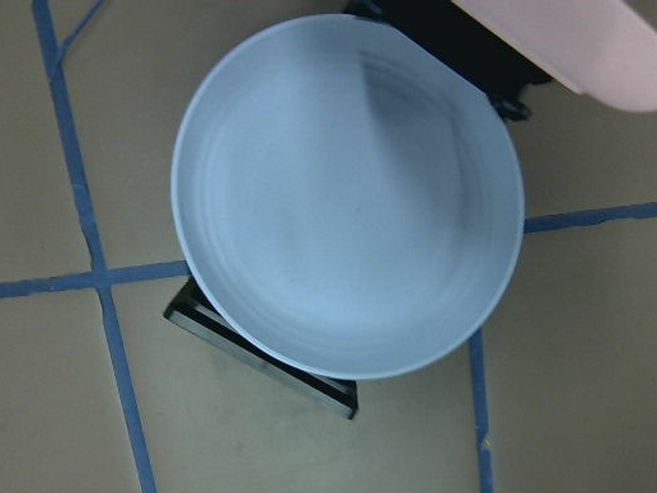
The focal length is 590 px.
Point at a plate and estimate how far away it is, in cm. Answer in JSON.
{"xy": [347, 200], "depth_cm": 36.4}
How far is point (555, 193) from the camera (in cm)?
39.8
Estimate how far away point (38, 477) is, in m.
0.405
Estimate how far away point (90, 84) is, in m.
0.351
